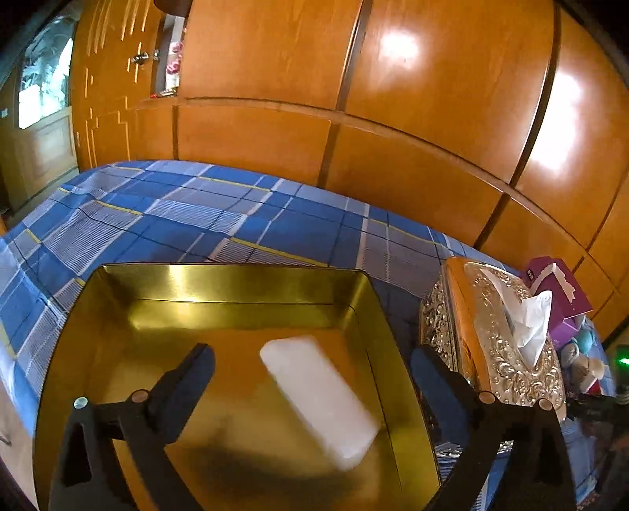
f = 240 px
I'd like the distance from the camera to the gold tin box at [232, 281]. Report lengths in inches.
From the lens, the gold tin box at [232, 281] is about 8.3 in away.
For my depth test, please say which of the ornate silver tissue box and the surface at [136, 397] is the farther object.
Between the ornate silver tissue box and the surface at [136, 397], the object deeper in the scene is the ornate silver tissue box.
